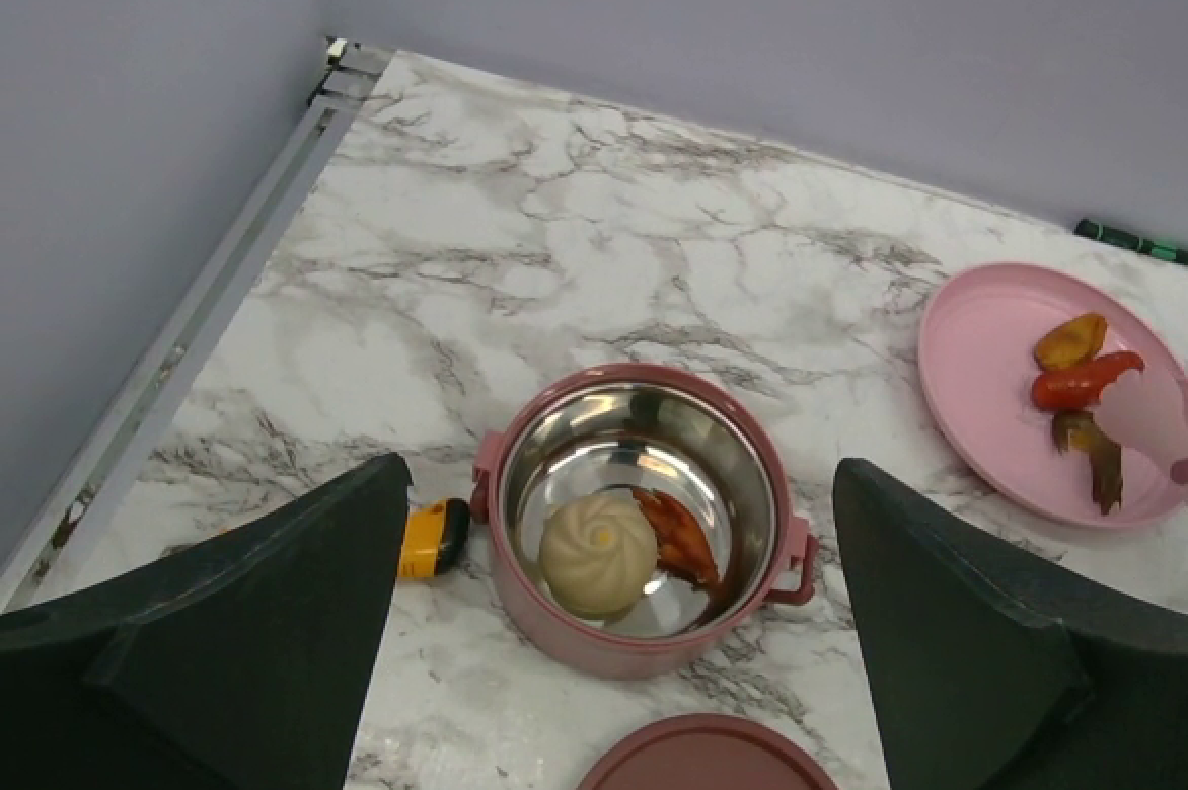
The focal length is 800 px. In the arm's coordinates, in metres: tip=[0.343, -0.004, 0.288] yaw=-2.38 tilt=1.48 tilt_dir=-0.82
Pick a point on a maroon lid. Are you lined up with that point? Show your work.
Maroon lid: pixel (700, 782)
Going straight down, the gripper lands at: (534, 742)
Error right in the image ≈ 0.078 m
Error up in the image ≈ -0.017 m
Image right, in the arm's axes = (cos(yaw), sin(yaw)) = (cos(-2.38), sin(-2.38)) = (-0.724, -0.690)
Image up, in the arm's axes = (-sin(yaw), cos(yaw)) = (0.690, -0.724)
Move = error right · image right + error up · image up = 0.078 · (-0.724, -0.690) + (-0.017) · (0.690, -0.724) = (-0.068, -0.042) m
Target = tip + move = (0.343, -0.004) + (-0.068, -0.042) = (0.275, -0.046) m
Length of the move = √((-0.068)² + (-0.042)²) = 0.080 m
Lined up (within 0.02 m)? 0.080 ≥ 0.02, so no
